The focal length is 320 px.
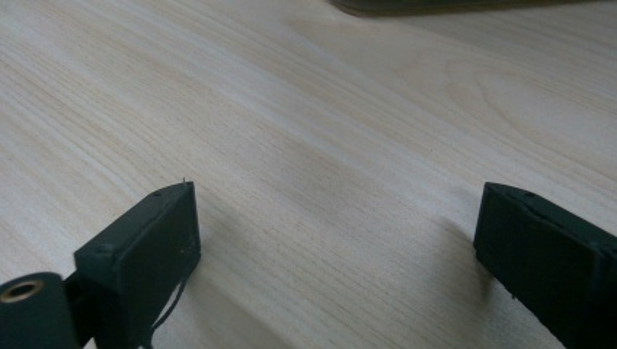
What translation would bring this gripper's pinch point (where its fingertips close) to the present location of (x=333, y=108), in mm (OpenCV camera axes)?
(2, -33, 14)

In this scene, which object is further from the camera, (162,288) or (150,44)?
(150,44)

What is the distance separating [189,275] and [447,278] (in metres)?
0.078

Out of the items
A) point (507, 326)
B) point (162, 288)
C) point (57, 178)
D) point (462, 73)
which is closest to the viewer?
point (162, 288)

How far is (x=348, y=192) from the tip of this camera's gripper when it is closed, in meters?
0.006

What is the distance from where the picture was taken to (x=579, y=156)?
115mm

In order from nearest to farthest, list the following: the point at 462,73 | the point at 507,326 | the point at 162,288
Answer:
the point at 162,288, the point at 507,326, the point at 462,73

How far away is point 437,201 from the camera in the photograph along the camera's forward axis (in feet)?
0.352

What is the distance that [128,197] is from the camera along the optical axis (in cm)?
10.8

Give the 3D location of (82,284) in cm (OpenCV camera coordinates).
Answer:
(-4.0, 1.9, 5.5)

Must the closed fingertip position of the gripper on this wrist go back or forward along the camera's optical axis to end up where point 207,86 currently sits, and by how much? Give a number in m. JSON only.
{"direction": "forward", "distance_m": 0.020}

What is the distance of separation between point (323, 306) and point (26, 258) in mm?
94

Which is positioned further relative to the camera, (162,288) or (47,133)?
(47,133)

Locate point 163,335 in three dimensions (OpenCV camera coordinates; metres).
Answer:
(-0.041, 0.045, 0.089)

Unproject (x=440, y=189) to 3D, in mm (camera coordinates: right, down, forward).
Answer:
(46, 5, 109)

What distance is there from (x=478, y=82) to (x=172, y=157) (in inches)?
4.99

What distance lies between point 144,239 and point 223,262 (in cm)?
4.0

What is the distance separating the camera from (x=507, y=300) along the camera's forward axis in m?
0.092

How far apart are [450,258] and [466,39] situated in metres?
0.104

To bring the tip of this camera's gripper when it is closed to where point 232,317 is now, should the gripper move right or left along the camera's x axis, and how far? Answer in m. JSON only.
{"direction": "left", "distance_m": 0.031}

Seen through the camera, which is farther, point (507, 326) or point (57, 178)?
point (57, 178)

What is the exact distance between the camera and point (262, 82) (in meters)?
0.133

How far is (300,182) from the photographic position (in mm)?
111

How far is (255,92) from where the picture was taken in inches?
5.13

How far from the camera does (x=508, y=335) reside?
0.088m

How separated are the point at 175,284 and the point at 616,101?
173 mm

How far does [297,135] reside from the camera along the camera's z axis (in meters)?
0.120
